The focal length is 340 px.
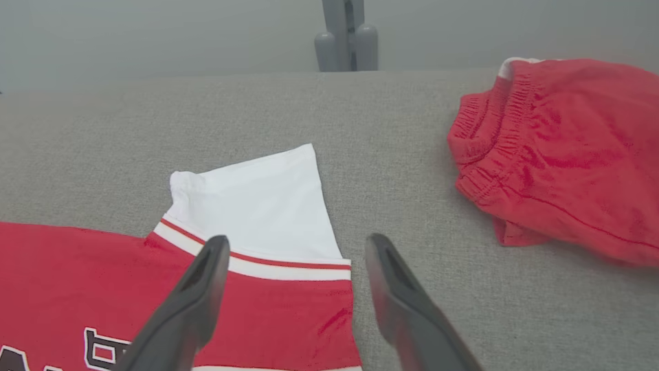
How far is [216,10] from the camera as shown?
608 millimetres

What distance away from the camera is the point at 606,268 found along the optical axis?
22.2cm

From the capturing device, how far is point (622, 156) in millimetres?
232

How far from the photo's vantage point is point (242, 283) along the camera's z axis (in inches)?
9.13

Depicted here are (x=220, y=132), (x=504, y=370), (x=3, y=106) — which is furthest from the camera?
(x=3, y=106)

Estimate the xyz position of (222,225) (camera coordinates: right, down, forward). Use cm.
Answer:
(-8.6, 3.2, 26.2)

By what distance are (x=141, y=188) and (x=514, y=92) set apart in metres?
0.32

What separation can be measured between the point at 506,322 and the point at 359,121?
19.8 centimetres

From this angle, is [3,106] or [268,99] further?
[3,106]

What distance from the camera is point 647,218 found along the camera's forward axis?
19.6 cm

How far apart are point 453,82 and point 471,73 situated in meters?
0.02

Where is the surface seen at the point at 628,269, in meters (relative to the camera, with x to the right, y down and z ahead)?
(0.185, 0.053, 0.220)

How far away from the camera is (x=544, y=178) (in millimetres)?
221

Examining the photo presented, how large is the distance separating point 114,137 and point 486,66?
0.61m

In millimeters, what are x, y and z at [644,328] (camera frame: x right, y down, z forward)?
(182, 83, 201)

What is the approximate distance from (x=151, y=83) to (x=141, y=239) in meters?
0.25

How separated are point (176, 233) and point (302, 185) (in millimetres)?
108

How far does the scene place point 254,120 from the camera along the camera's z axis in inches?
13.51

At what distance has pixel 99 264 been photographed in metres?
0.26

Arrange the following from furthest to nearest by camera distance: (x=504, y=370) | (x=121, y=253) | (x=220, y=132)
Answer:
(x=220, y=132) → (x=121, y=253) → (x=504, y=370)

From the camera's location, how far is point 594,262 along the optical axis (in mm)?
225

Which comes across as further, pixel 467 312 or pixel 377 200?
pixel 377 200

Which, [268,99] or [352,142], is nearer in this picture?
[352,142]
